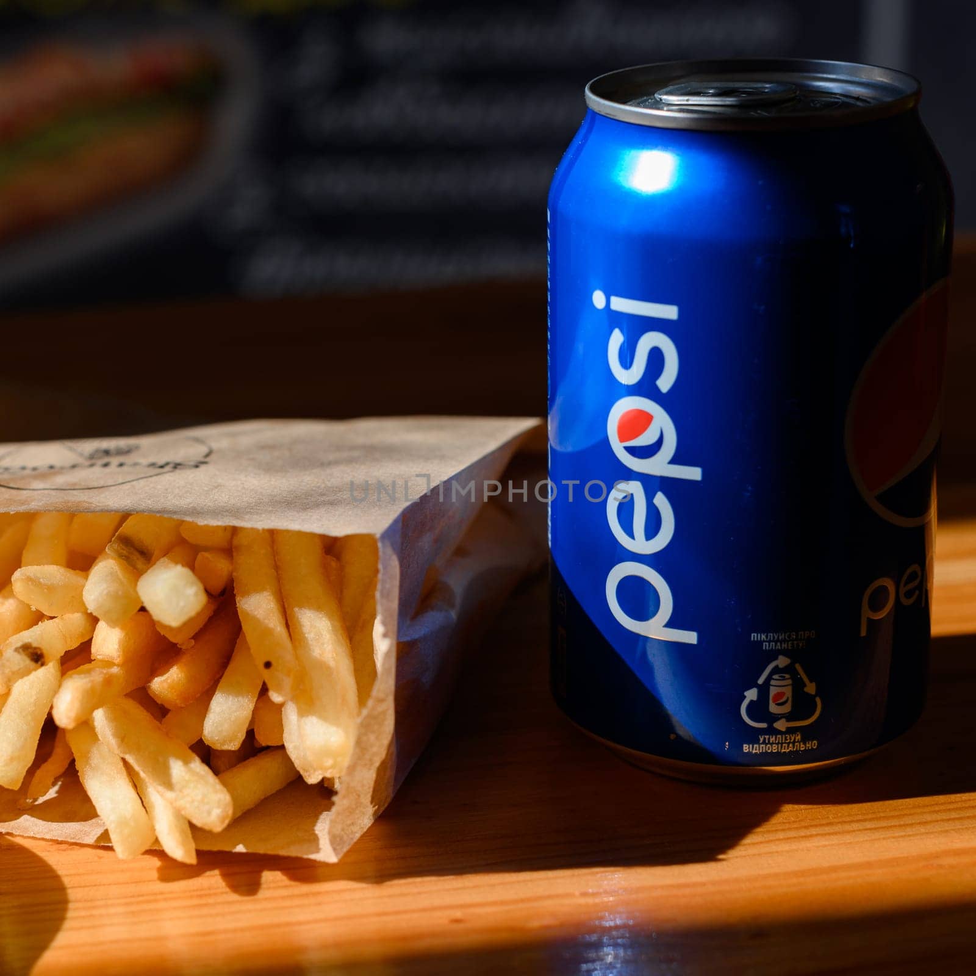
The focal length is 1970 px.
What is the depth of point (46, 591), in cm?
32.3
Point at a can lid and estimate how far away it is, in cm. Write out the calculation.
Pixel: (751, 93)
Opposite edges: (587, 96), (920, 93)
Apparent size = √((920 - 587)² + (96 - 93)²) = 333 px
Real size ≈ 5.5 cm
Distance from the camera = focal length × real size / apparent size = 1970 × 5.5 / 333 = 32.5 cm
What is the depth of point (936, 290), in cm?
31.4
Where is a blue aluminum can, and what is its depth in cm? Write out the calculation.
Pixel: (744, 412)
Opposite edges: (734, 778), (759, 61)
Apparent size = √((759 - 734)² + (778 - 61)²) = 717 px
Real size ≈ 11.5 cm
Distance from the camera = focal length × real size / apparent size = 1970 × 11.5 / 717 = 31.6 cm
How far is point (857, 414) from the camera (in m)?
0.31
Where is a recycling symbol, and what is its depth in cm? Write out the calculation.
Pixel: (780, 696)
Opposite edges: (743, 720), (808, 678)
Apparent size = √((808 - 743)² + (720 - 678)²) = 77 px
Real size ≈ 1.3 cm
Distance from the camera = focal length × real size / apparent size = 1970 × 1.3 / 77 = 33.3 cm
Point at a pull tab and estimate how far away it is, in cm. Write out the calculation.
Pixel: (727, 94)
Opposite edges: (655, 95), (798, 92)
Apparent size = √((798 - 655)² + (95 - 92)²) = 143 px
Real size ≈ 2.3 cm
Distance from the camera = focal length × real size / apparent size = 1970 × 2.3 / 143 = 31.7 cm
